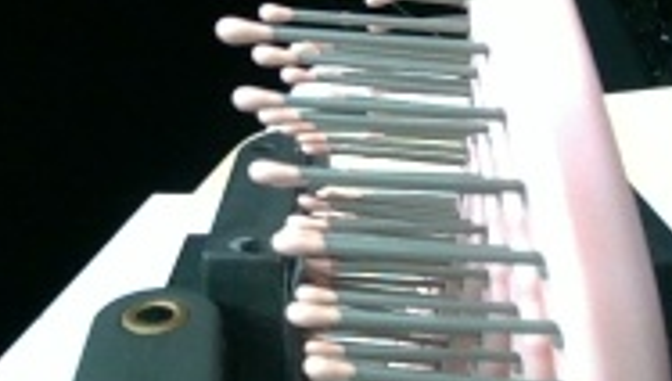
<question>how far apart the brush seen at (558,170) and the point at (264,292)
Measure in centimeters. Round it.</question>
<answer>3</answer>
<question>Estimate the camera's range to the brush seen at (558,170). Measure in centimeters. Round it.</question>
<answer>7</answer>
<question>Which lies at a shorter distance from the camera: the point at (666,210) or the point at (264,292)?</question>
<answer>point at (264,292)</answer>
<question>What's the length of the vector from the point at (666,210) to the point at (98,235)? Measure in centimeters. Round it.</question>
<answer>96</answer>
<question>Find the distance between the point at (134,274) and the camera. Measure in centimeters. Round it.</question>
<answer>50</answer>
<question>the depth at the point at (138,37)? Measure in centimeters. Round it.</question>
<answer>117</answer>
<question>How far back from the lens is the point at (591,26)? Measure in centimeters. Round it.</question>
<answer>128</answer>
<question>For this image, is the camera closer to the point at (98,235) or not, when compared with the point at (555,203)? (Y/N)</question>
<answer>N</answer>
